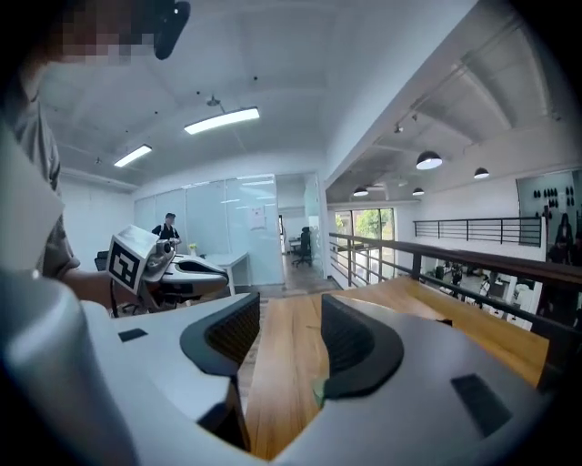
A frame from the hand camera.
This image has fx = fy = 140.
What's the distance between the surface at [390, 136] and the surface at [300, 333]?
A) 8.77 m B) 4.67 m
Answer:
B)
Say the depth of the surface at [241, 119].
A) 1.59 m B) 0.67 m C) 1.03 m
Answer:
A)
What is the distance between the camera and the surface at [210, 164]?
A) 2.72 m B) 1.31 m
Answer:
A)
Depth reading at the surface at [390, 136]?
A) 2.88 m B) 0.74 m C) 1.46 m D) 5.70 m
Answer:
A)
In terms of depth, which comes first from the camera: the surface at [300, 333] or the surface at [261, 253]?
A) the surface at [261, 253] B) the surface at [300, 333]
Answer:
B)
Distance of the surface at [249, 190] from camera < 2 m?
A) Yes B) No
Answer:
B)
